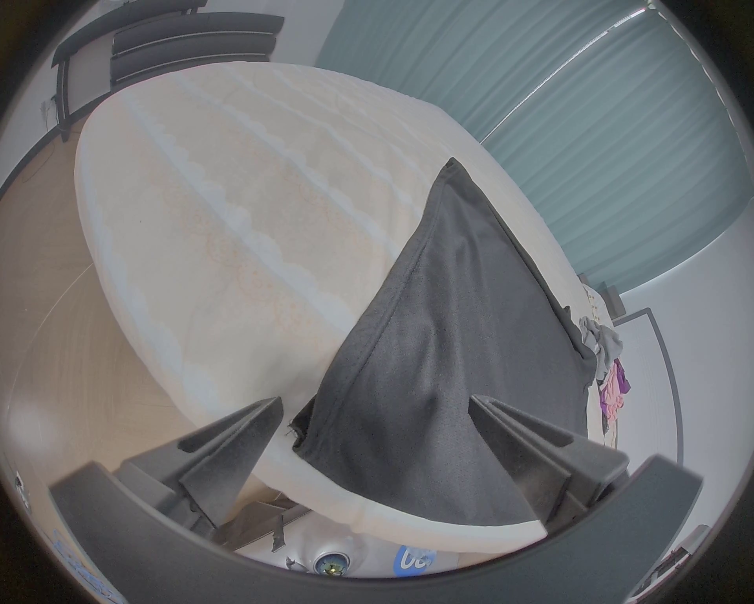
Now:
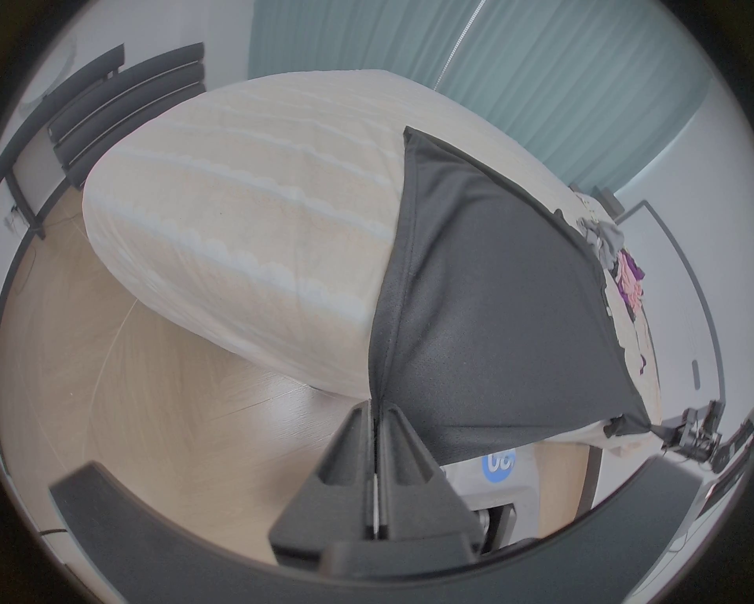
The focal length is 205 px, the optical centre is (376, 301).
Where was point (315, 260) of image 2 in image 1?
[213, 339]
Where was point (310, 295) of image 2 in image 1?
[193, 389]
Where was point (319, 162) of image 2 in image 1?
[300, 180]
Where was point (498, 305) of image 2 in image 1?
[463, 451]
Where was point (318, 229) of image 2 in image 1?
[239, 288]
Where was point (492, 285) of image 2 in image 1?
[466, 422]
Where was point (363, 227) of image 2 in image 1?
[309, 301]
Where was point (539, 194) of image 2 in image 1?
[552, 284]
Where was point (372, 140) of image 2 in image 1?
[388, 171]
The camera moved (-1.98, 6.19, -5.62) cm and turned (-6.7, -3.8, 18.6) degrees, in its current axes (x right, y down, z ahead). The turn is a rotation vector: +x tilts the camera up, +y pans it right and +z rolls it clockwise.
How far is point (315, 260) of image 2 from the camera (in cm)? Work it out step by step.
Match in image 1: (213, 339)
Lens distortion: too large to triangulate
Depth by eye ≈ 14.7 cm
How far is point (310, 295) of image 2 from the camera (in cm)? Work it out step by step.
Match in image 1: (193, 389)
Lens distortion: too large to triangulate
Depth by eye ≈ 14.1 cm
